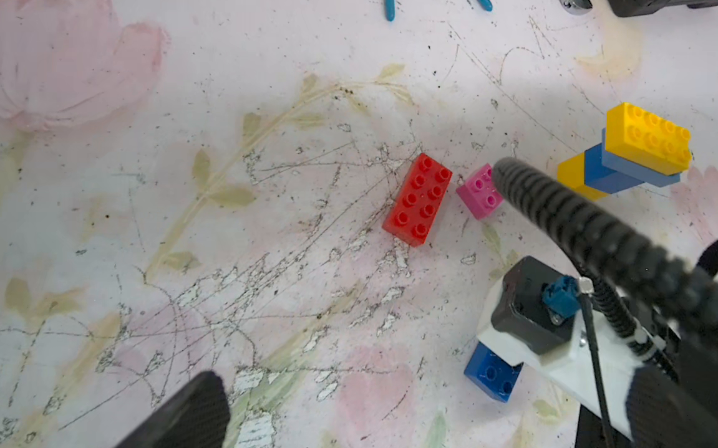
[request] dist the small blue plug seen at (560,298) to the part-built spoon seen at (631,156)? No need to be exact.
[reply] roughly 15 centimeters
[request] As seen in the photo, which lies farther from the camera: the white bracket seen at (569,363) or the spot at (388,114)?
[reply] the spot at (388,114)
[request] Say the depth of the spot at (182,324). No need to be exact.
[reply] roughly 30 centimeters
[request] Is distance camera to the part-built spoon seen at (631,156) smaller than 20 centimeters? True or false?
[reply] false
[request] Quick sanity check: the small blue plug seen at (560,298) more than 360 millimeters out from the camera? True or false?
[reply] false
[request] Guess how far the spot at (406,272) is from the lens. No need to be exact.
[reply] roughly 34 centimeters
